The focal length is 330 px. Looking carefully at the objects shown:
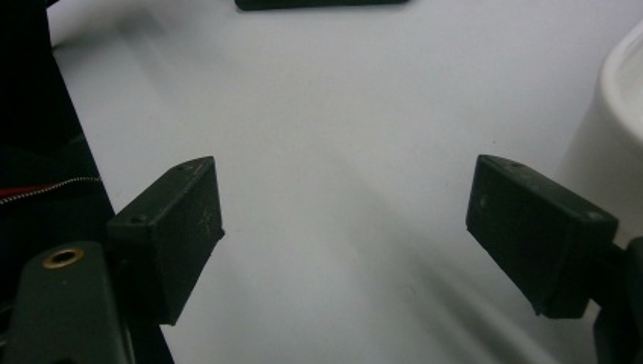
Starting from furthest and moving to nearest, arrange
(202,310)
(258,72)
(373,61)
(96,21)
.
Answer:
1. (96,21)
2. (258,72)
3. (373,61)
4. (202,310)

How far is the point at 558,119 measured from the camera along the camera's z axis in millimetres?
162

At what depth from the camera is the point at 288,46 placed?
0.26 m

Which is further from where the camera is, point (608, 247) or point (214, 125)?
point (214, 125)

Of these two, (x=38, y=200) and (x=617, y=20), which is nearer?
(x=617, y=20)

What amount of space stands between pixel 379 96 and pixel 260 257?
11.8cm

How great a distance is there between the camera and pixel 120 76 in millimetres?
300

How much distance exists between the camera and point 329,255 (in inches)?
6.17

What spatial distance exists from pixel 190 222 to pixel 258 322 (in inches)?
3.38

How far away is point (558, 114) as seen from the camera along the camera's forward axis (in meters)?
0.16

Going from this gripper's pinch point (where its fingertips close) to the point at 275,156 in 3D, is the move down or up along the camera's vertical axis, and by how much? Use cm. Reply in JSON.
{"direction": "up", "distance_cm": 2.1}

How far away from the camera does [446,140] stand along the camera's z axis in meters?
0.17

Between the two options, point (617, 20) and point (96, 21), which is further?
point (96, 21)

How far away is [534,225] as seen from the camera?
0.07m

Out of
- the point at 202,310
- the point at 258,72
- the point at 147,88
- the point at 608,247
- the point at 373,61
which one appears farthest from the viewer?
the point at 147,88

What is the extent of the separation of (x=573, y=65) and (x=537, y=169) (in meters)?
0.07

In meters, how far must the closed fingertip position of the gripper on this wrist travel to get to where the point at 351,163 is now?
0.07

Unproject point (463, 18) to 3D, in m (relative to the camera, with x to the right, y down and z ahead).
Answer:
(0.096, -0.109, 0.220)

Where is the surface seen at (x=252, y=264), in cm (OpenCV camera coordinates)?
(-3.4, 4.2, 16.5)

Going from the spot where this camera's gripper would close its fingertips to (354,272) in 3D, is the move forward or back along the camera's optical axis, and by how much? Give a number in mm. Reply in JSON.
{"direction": "forward", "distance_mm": 37}

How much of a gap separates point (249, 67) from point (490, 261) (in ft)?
0.69

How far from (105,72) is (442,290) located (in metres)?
0.34

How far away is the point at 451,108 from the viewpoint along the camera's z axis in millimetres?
183

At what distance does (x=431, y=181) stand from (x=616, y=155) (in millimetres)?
87

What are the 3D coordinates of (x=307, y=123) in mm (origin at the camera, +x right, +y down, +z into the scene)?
(-9, -36, 207)

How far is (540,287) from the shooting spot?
2.82 inches

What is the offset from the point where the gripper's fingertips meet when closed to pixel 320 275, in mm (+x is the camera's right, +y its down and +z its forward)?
(-9, 37, 40)
